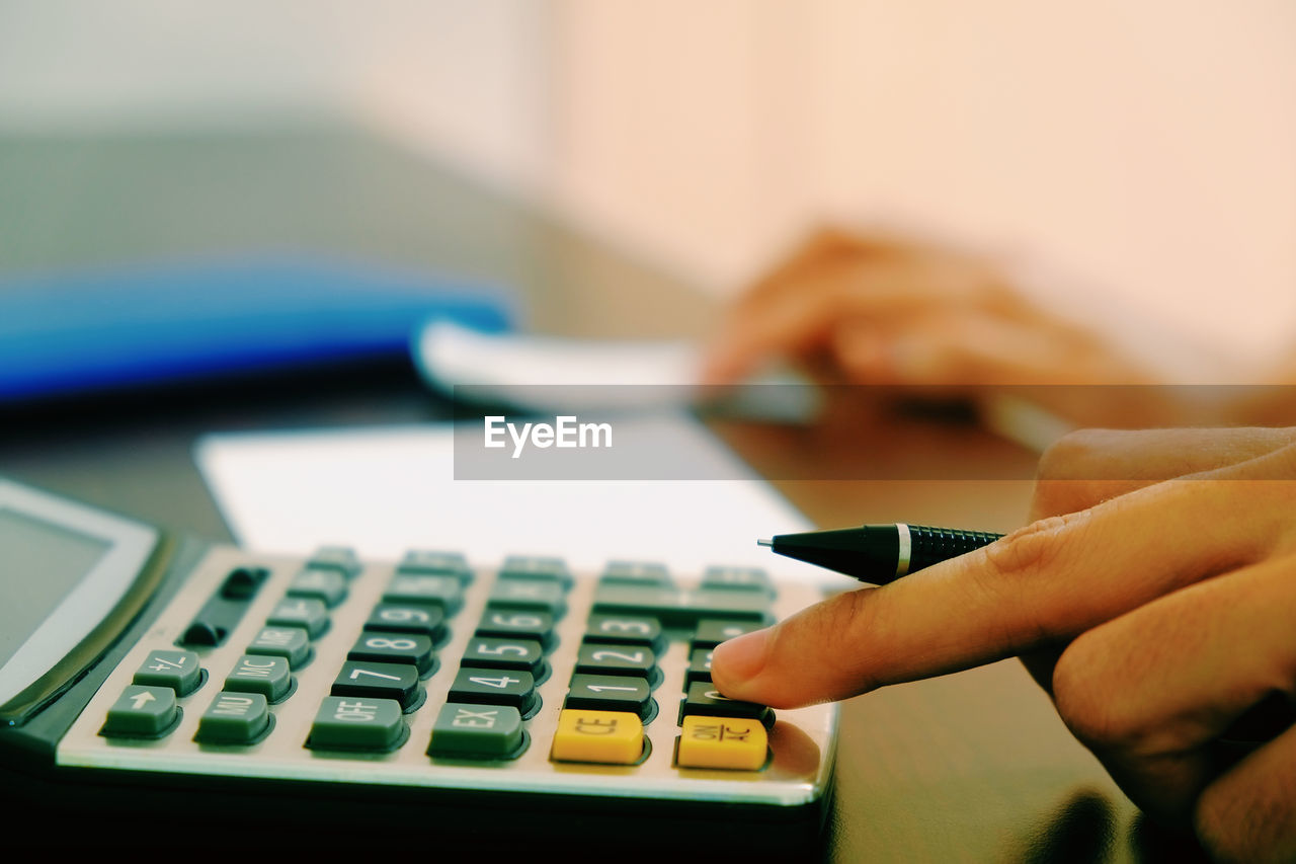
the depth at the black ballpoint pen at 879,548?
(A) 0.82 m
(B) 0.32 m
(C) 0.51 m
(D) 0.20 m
B
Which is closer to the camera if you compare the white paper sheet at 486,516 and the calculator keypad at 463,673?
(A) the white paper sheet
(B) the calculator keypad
B
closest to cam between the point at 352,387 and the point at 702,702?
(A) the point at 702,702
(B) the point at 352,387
A
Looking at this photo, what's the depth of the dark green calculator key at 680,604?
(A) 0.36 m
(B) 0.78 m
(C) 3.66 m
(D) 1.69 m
A
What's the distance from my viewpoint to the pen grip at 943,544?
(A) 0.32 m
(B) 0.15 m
A
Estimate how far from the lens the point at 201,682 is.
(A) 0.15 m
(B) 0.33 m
B
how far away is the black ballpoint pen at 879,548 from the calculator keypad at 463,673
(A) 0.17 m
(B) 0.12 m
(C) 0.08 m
C
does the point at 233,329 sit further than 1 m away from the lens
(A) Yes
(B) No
B
